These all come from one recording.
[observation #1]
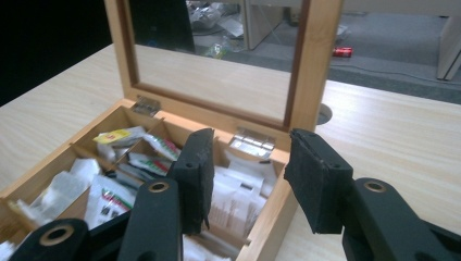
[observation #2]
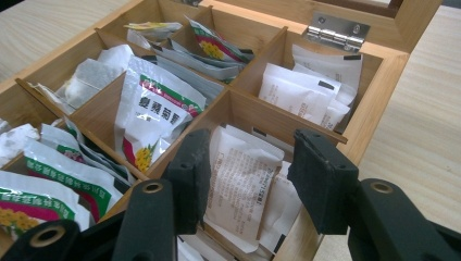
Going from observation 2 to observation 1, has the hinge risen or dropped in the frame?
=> dropped
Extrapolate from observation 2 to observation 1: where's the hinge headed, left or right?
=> left
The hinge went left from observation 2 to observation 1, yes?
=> yes
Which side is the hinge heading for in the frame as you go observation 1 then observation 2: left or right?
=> right
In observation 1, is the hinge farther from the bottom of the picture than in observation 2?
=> no
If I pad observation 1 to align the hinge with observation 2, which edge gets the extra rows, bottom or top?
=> bottom
